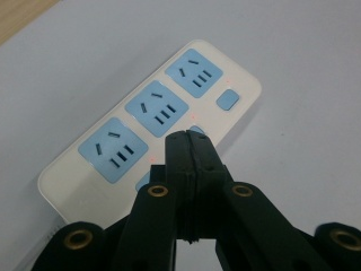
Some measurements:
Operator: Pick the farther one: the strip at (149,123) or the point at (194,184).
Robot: strip at (149,123)
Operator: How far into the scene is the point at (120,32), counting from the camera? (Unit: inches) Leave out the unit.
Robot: 9.0
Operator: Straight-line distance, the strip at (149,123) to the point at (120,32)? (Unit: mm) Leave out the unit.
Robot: 116
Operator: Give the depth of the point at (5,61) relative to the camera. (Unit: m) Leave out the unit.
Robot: 0.201
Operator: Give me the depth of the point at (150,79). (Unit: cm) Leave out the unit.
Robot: 18.1
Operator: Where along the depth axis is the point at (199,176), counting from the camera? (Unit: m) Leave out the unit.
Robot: 0.079
